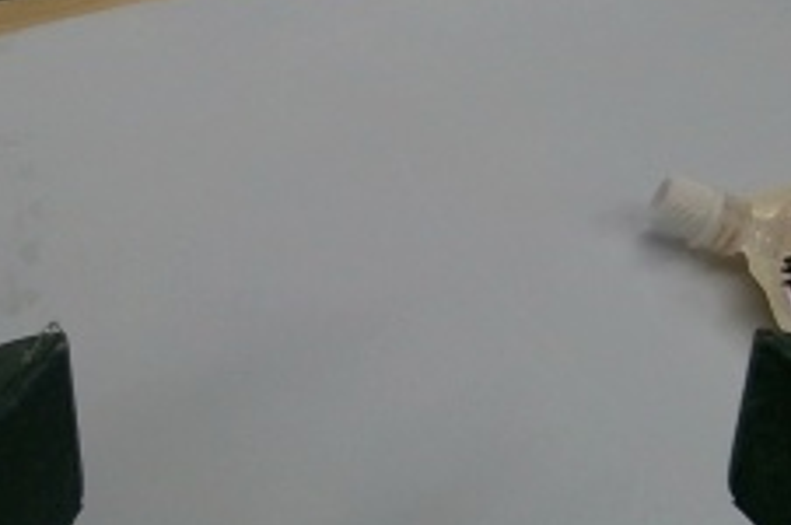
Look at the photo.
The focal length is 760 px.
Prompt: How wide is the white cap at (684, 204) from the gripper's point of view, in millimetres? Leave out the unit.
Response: 21

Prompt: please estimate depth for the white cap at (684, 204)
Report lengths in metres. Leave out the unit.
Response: 0.236

